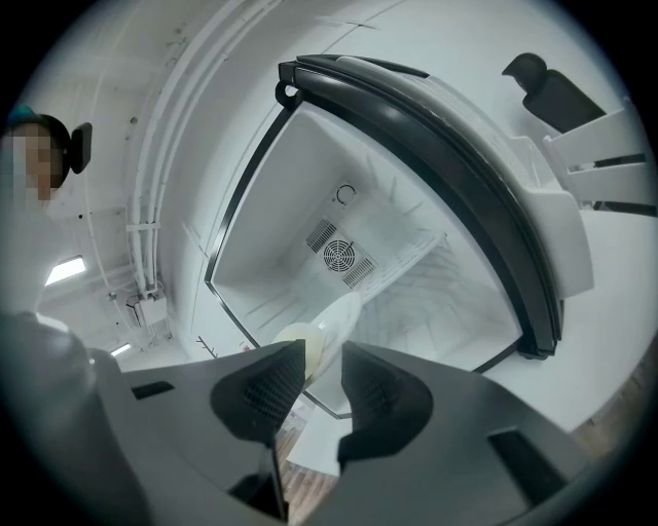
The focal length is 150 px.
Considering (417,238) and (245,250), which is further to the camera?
(245,250)

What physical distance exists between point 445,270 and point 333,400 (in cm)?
38.3

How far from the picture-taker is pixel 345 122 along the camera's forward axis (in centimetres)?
13.5

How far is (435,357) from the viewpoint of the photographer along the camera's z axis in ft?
0.689

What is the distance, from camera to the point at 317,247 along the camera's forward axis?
1.360 feet

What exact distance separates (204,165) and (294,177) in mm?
1633

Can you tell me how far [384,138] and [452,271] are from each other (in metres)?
0.317

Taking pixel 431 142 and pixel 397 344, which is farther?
pixel 397 344

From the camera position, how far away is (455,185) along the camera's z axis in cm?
9.6

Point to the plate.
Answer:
(334, 324)

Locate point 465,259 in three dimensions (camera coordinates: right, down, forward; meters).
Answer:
(0.171, -0.006, 0.154)

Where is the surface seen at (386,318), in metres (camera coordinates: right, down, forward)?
(0.160, 0.147, 0.388)

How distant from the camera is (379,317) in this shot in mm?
393

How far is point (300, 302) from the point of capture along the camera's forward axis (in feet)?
1.448

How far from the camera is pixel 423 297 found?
339mm

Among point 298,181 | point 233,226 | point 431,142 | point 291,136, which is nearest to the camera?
point 431,142

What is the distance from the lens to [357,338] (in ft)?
1.425

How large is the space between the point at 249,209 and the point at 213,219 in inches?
55.22
